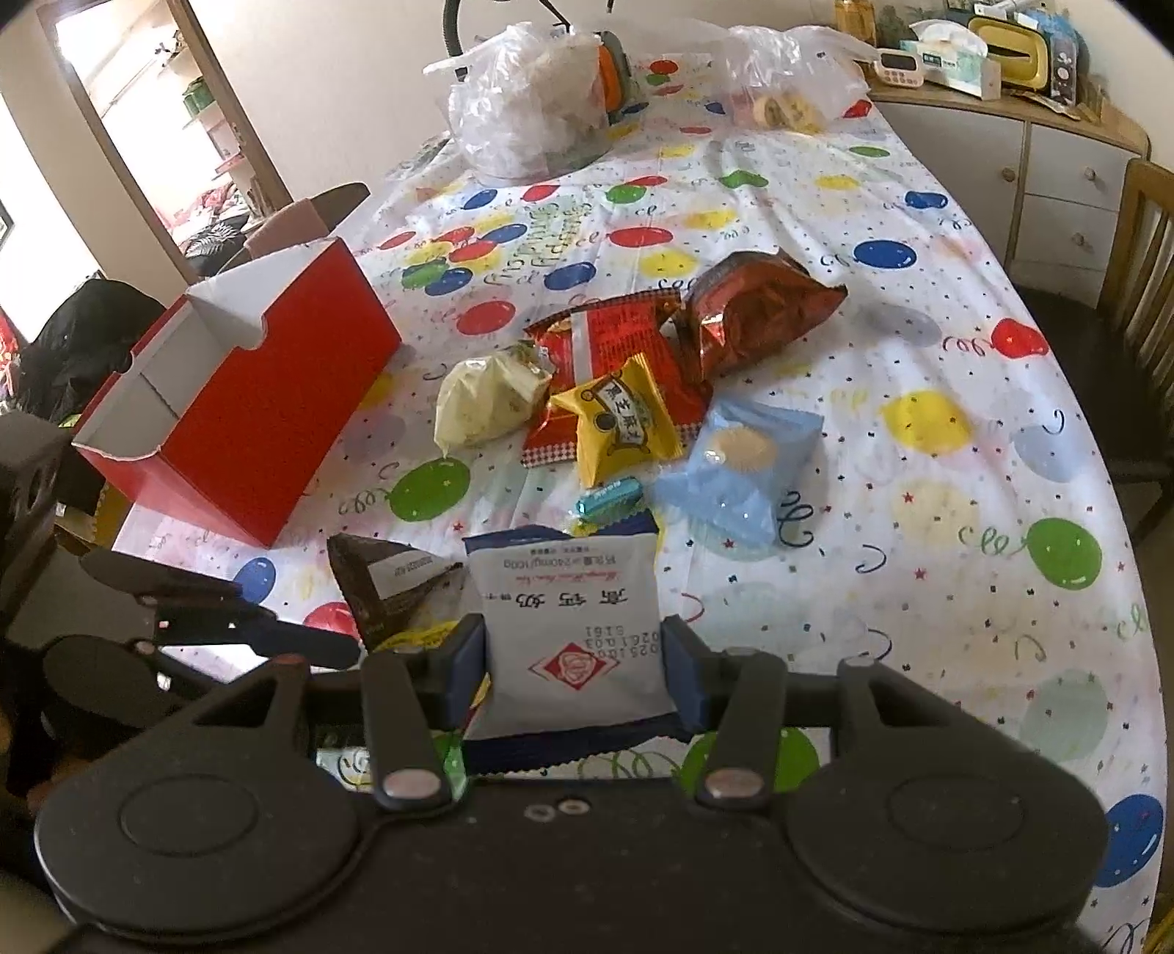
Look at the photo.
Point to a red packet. [608, 353]
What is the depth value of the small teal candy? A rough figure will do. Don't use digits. twenty-six centimetres
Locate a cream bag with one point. [487, 396]
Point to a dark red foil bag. [756, 307]
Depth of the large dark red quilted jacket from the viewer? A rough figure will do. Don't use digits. can't see any large dark red quilted jacket
